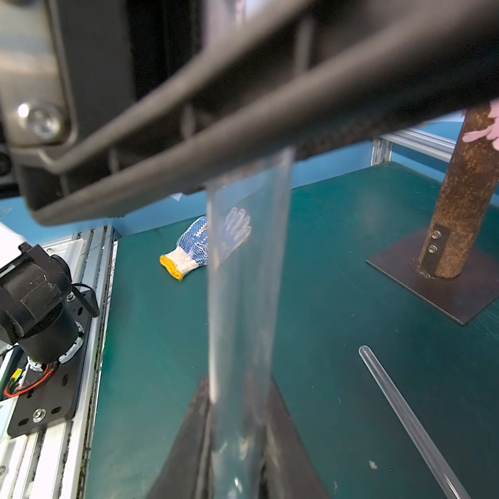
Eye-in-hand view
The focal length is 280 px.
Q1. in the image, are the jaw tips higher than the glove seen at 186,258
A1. no

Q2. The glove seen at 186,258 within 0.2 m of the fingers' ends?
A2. no

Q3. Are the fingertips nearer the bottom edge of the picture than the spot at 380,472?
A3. no

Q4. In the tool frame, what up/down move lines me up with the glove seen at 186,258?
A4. 0.183 m down

